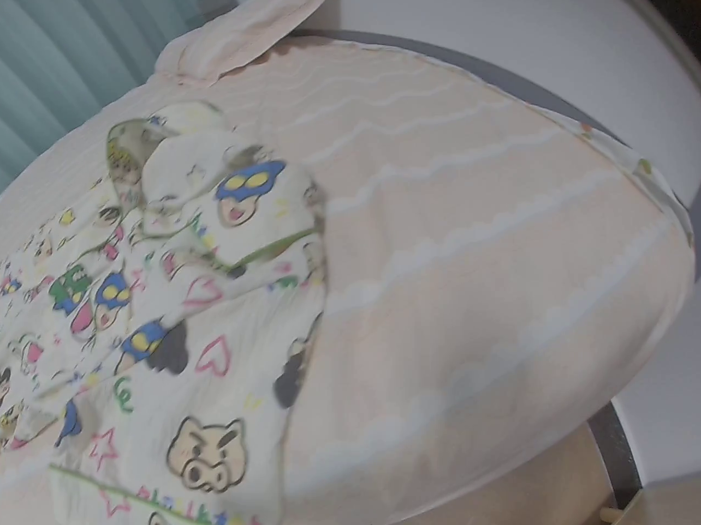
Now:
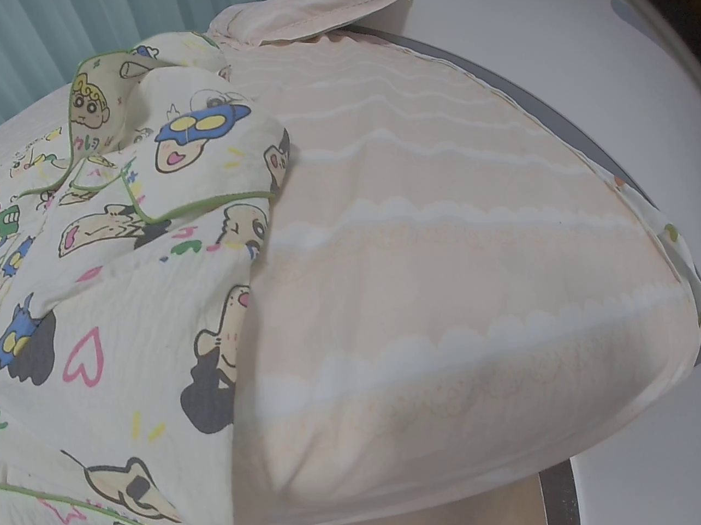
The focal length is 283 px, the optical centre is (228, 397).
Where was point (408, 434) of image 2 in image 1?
[477, 437]
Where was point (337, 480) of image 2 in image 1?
[435, 483]
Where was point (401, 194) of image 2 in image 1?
[425, 232]
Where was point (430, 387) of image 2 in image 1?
[486, 399]
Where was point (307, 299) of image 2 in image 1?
[384, 353]
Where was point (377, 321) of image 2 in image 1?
[439, 359]
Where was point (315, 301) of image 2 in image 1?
[391, 354]
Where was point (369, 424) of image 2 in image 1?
[450, 439]
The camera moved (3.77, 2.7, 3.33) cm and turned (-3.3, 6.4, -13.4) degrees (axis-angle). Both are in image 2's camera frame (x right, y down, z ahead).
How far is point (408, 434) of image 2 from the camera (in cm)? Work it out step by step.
Match in image 1: (477, 437)
Lens distortion: too large to triangulate
Depth: about 9.7 cm
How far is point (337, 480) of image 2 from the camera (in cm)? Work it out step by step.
Match in image 1: (435, 483)
Lens distortion: too large to triangulate
Depth: about 10.2 cm
